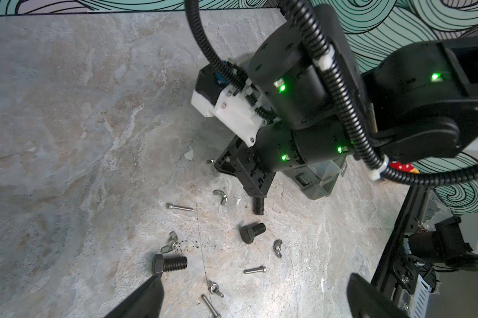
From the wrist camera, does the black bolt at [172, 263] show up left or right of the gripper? Horizontally, the black bolt at [172, 263] is offset from the gripper to the left.
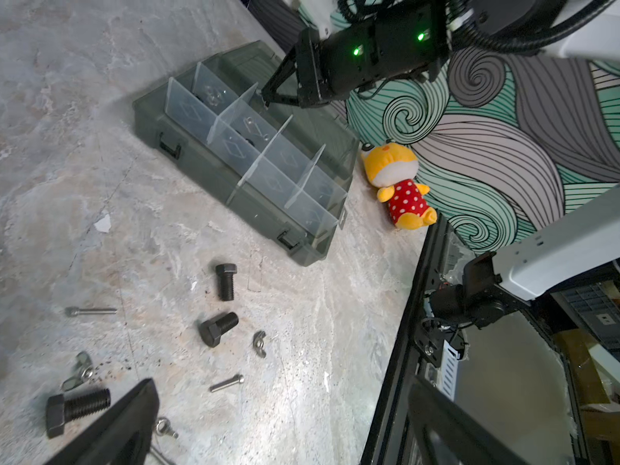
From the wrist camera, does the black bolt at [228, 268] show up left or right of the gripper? Horizontally, the black bolt at [228, 268] is offset from the gripper to the left.
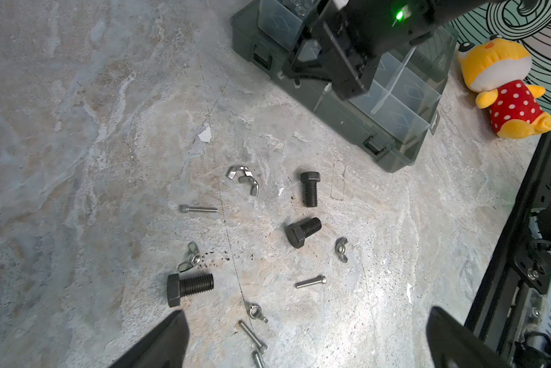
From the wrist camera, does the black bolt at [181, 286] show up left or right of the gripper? Horizontally, the black bolt at [181, 286] is offset from the gripper to the left.
